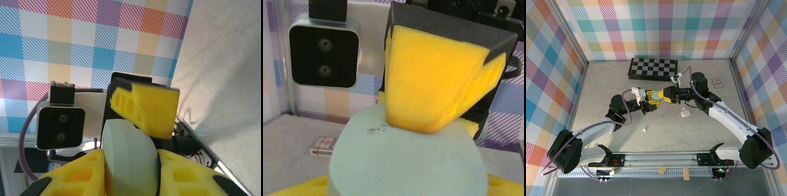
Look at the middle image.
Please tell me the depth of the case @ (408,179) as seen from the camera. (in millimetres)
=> approx. 60 millimetres
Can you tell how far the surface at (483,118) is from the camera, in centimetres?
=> approx. 14.8 centimetres
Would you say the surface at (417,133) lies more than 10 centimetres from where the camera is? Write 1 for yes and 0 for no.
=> 0
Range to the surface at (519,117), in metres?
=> approx. 0.685 metres
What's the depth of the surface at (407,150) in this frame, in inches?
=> approx. 2.7 inches
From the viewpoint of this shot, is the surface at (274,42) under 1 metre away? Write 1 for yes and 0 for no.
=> 1
